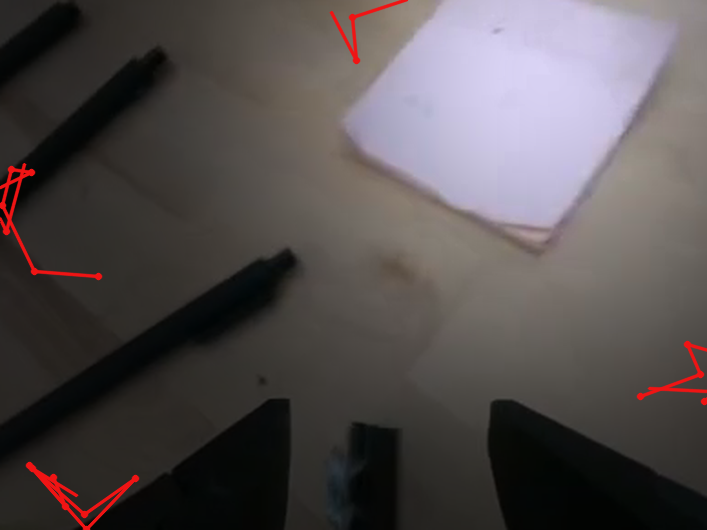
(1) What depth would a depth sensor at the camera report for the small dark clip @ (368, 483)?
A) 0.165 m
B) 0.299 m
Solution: A
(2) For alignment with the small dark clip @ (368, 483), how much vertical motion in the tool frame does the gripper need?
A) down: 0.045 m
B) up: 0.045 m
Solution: A
